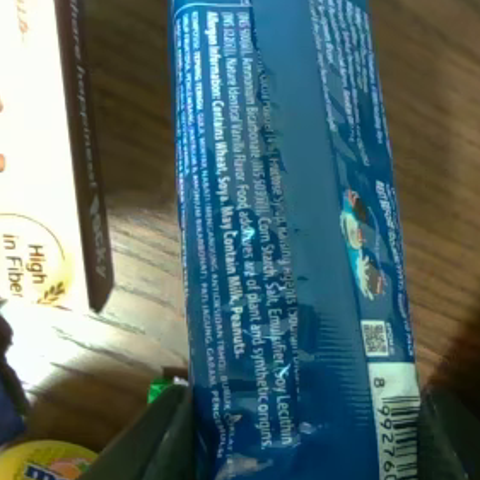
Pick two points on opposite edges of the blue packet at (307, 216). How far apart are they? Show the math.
True size ≈ 3.8 cm
Edge pixels: (181, 225), (396, 211)
Size in the image = sqrt((396 - 181)^2 + (225 - 211)^2) = 215 px
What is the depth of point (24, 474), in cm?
14.9
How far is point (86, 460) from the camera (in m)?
0.17
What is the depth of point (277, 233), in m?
0.09
